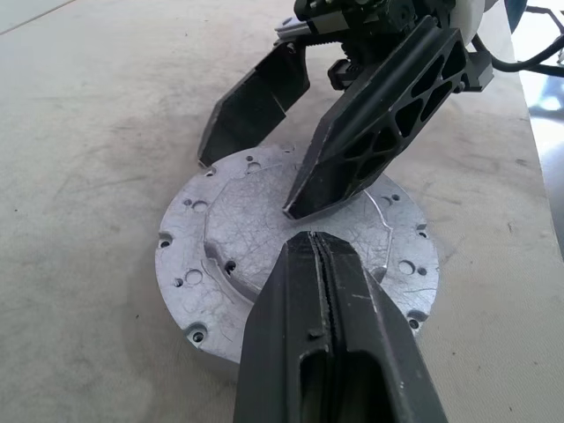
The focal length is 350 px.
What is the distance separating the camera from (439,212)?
0.535ft

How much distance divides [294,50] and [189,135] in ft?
0.236

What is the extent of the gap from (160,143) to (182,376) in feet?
0.401

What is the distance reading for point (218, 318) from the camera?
100 mm

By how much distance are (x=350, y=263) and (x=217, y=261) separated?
53 millimetres

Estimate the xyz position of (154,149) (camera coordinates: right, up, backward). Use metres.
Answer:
(-0.067, 0.034, -0.182)

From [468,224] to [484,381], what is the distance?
7.0cm

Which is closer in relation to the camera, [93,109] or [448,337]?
[448,337]

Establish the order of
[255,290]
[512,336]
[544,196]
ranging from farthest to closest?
1. [544,196]
2. [512,336]
3. [255,290]

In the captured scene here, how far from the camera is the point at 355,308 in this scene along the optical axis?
0.061m

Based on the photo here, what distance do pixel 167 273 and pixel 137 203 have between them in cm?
6.2

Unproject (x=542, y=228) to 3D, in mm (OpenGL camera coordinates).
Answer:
(121, -7, -160)

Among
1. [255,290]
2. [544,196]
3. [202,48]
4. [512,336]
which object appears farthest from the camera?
[202,48]

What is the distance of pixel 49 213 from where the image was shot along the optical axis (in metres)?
0.148

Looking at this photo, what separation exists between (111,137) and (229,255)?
0.119 m

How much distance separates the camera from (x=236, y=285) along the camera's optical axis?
0.105 m

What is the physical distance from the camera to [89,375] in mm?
108

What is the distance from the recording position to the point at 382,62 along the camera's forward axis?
104 millimetres

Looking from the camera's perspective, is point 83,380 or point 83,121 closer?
point 83,380

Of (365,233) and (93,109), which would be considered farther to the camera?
(93,109)

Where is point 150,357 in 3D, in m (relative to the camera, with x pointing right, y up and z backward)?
(-0.043, -0.046, -0.112)

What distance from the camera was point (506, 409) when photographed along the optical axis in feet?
0.365

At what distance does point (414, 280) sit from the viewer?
0.357ft
